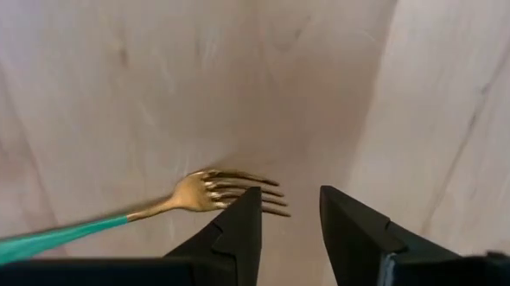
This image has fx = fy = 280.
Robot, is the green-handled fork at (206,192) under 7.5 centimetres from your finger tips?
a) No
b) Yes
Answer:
b) Yes
